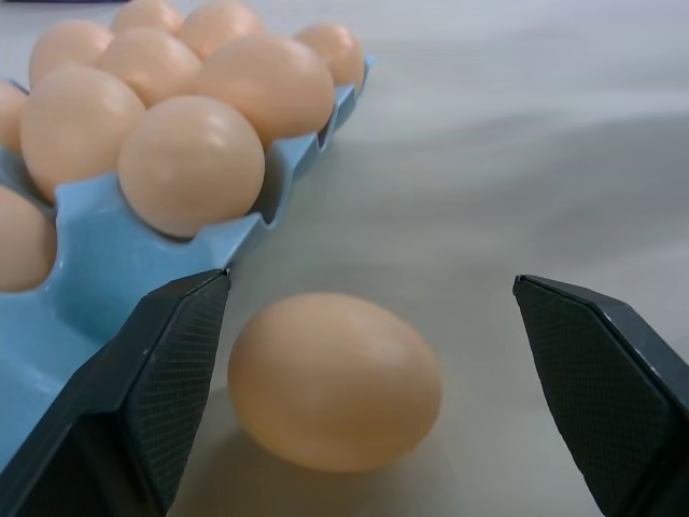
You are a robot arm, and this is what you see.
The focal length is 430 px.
What is the range offset of the surface at (252, 331) behind the surface at (620, 343)?
39mm
What's the additional depth of the surface at (100, 260) compared with the surface at (258, 404)?
27mm
How far do you reckon the surface at (289, 75) is from the surface at (151, 450)?
131mm
Find the distance between the surface at (151, 450) and the camera.
61mm
What's the distance from my viewpoint to the surface at (289, 75)?
152mm
Estimate the camera's range to the surface at (324, 93).
160mm
Say how far the surface at (252, 331) is from the surface at (258, 404).
18mm
What distance separates the surface at (100, 260) from the surface at (620, 343)?
127mm
